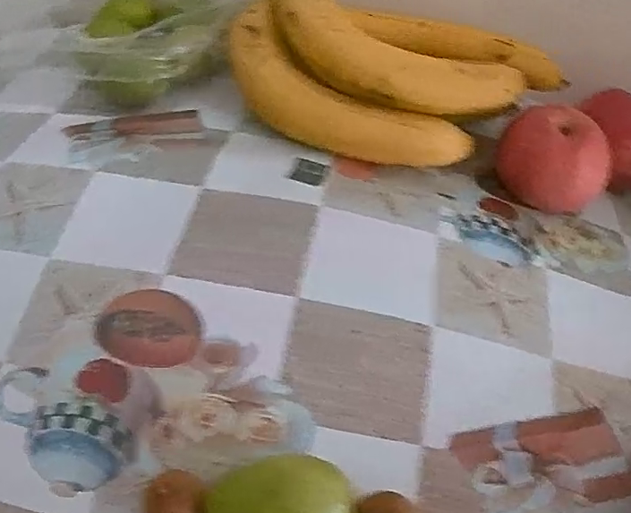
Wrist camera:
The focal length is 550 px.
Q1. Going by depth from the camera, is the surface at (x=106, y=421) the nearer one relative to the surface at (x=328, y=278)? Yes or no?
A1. yes

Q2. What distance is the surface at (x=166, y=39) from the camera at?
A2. approx. 32.5 centimetres

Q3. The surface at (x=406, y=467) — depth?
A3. approx. 21.6 centimetres

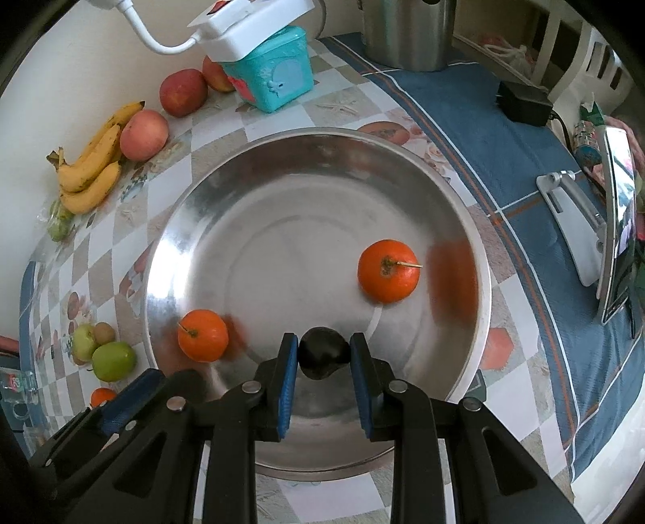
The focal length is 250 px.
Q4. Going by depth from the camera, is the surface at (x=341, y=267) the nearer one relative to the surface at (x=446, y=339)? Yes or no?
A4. no

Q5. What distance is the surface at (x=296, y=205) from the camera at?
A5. approx. 18.2 centimetres

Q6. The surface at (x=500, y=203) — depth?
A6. approx. 15.6 centimetres

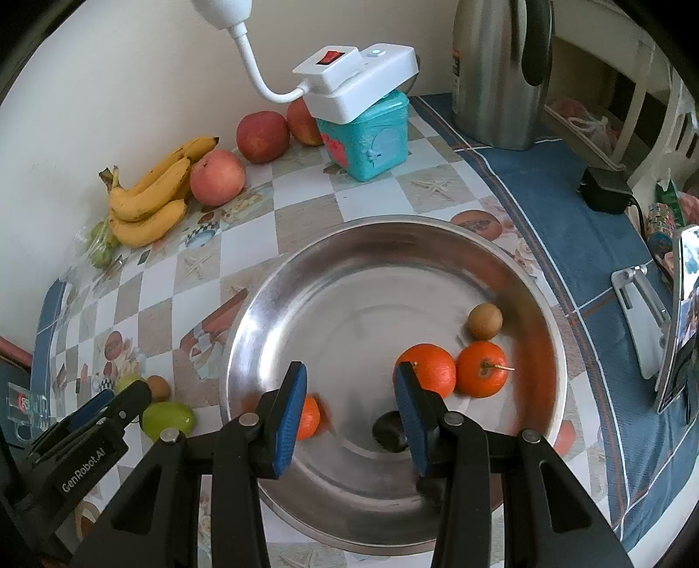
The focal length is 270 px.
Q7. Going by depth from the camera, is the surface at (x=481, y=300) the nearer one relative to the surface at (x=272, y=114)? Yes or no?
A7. yes

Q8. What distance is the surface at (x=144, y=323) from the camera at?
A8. approx. 24.6 centimetres

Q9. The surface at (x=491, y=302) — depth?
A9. approx. 17.9 centimetres

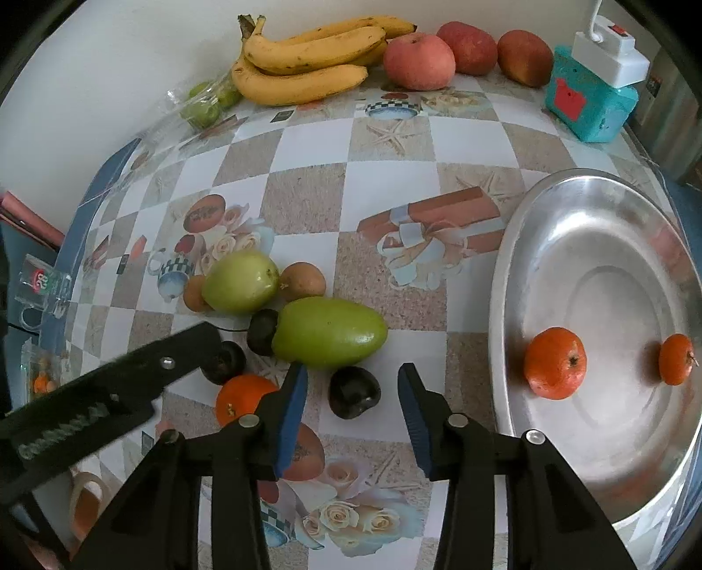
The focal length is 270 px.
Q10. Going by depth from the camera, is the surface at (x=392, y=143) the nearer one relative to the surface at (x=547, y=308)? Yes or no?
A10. no

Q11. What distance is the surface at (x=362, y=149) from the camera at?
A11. approx. 18.6 centimetres

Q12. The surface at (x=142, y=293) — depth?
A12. approx. 20.2 centimetres

